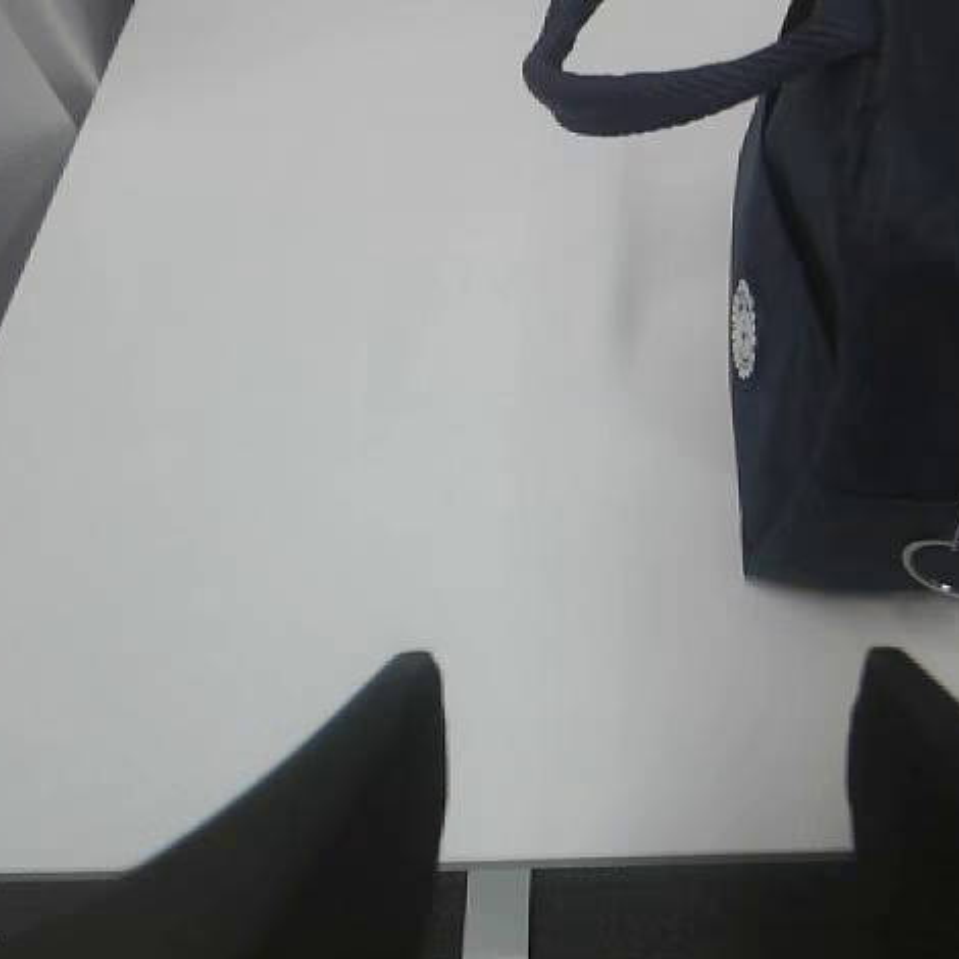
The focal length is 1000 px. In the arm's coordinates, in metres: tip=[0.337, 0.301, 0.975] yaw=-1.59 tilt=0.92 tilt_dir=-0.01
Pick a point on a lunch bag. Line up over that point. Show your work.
Lunch bag: pixel (935, 305)
Going straight down, the gripper lands at: (646, 933)
Error right in the image: about 0.064 m
Error up in the image: about 0.110 m
Image right, in the arm's axes = (cos(yaw), sin(yaw)) = (cos(-1.59), sin(-1.59)) = (-0.019, -1.000)
Image up, in the arm's axes = (-sin(yaw), cos(yaw)) = (1.000, -0.019)
Move = error right * image right + error up * image up = 0.064 * (-0.019, -1.000) + 0.110 * (1.000, -0.019) = (0.109, -0.066) m
Goal = tip + move = (0.337, 0.301) + (0.109, -0.066) = (0.446, 0.235) m
Distance to move = sqrt(0.109^2 + (-0.066)^2) = 0.127 m
Already lined up (within 0.02 m)? 0.127 >= 0.02, so no
